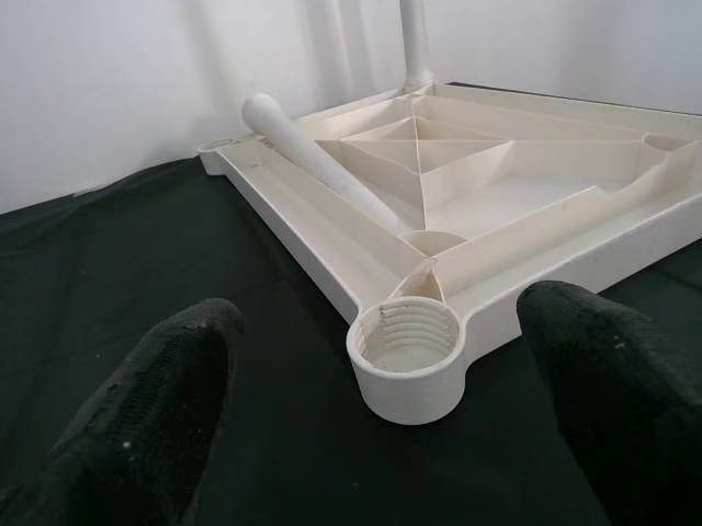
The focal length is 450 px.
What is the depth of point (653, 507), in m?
0.063
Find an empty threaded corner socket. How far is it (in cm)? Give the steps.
Position in the image: (408, 354)
Edge pixels: (404, 297), (408, 424)
Size in pixels = sqrt((408 - 404)**2 + (424 - 297)**2) = 127 px
Real size ~ 5.6 cm
Distance = focal length * real size / size in pixels = 450 * 5.6 / 127 = 19.8 cm
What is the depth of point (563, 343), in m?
0.082
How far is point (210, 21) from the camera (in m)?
0.584
